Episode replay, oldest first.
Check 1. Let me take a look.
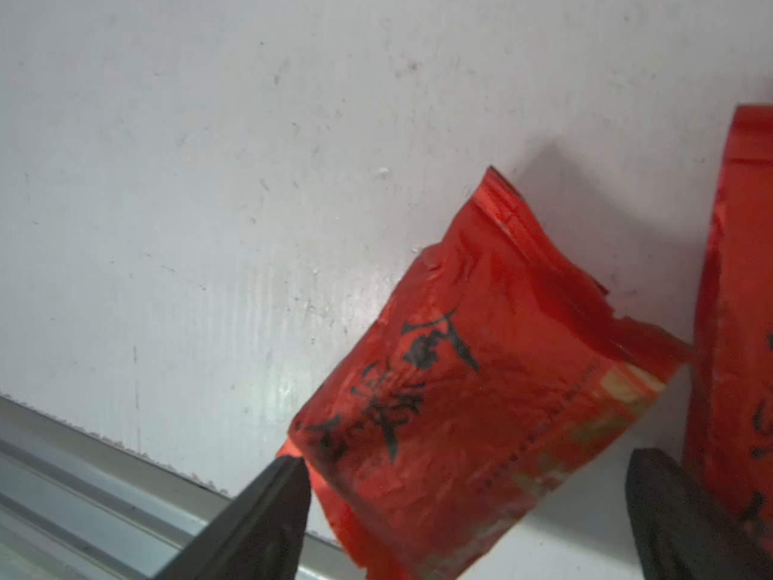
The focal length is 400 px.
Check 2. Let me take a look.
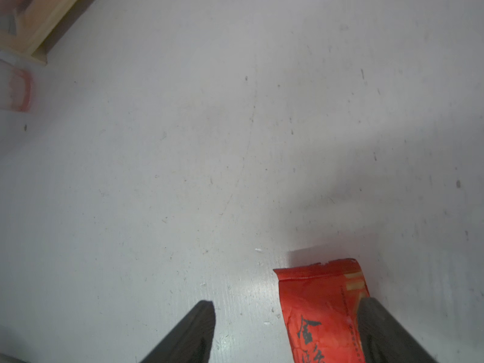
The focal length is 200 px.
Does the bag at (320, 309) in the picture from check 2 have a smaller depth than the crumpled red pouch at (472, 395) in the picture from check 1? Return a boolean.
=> false
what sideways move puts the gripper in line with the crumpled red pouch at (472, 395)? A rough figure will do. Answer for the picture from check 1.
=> 7 mm right
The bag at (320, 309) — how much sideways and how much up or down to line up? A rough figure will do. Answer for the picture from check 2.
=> 28 mm right and 21 mm down
